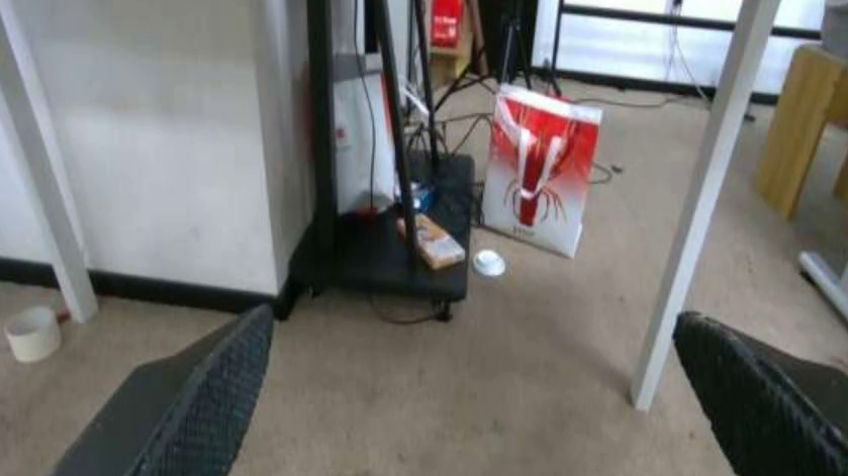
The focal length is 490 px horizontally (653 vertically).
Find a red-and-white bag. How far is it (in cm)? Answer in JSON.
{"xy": [545, 135], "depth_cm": 132.5}
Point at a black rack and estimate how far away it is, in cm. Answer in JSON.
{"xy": [349, 252], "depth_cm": 120.3}
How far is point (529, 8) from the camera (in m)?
2.676
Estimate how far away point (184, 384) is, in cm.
7.9
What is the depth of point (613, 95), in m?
2.689
